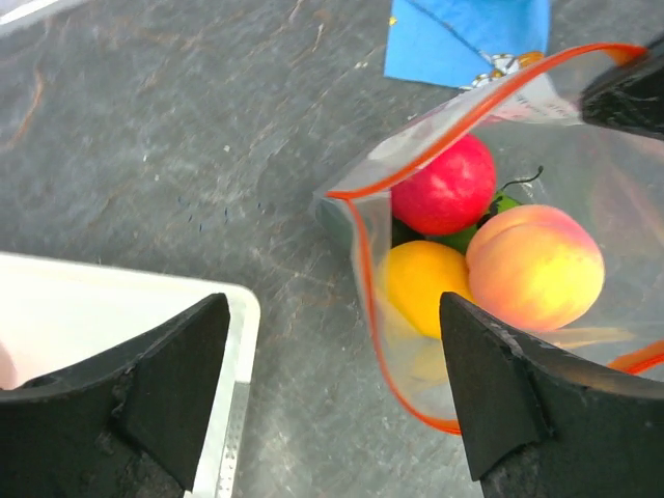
Looking down the gripper's axis, the fingertips are behind the red fruit at (445, 187) by 124 millimeters.
Measured against the claw, the red fruit at (445, 187) lies right.
